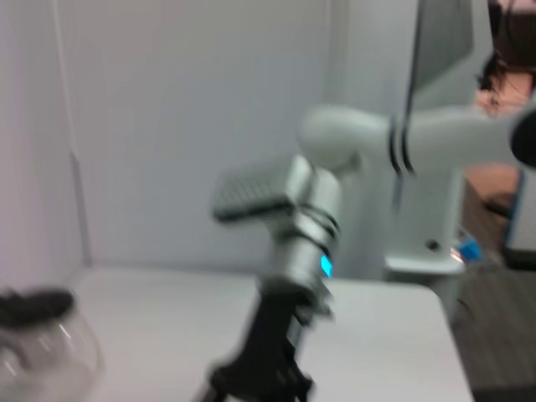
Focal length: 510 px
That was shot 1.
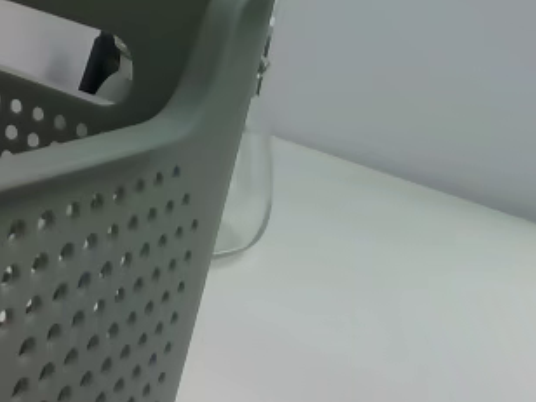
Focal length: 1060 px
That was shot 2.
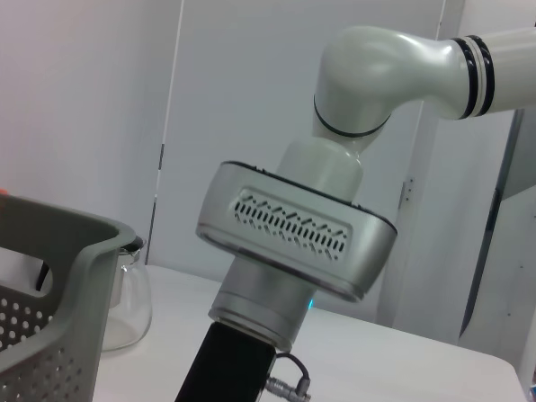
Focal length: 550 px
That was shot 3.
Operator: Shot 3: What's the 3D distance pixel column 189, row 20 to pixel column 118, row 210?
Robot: Approx. 31.1 cm.
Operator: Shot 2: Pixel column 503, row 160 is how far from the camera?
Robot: Approx. 84.1 cm.
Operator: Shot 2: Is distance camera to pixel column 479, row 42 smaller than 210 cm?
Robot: Yes.
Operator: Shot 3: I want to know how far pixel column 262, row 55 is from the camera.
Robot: Approx. 83.1 cm.
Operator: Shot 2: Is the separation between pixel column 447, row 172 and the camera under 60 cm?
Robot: No.
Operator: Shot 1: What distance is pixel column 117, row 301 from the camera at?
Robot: Approx. 73.9 cm.
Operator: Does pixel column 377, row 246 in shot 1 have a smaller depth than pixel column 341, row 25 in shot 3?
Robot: No.
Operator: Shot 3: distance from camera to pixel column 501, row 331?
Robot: Approx. 154.5 cm.
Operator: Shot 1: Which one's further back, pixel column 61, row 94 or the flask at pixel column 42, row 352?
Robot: Pixel column 61, row 94.
